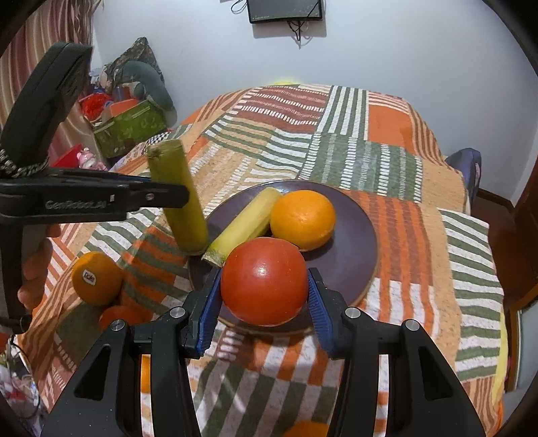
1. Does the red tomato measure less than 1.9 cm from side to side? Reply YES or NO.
NO
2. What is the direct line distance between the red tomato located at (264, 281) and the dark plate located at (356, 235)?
around 13.3 cm
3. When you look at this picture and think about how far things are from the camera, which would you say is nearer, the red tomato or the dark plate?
the red tomato
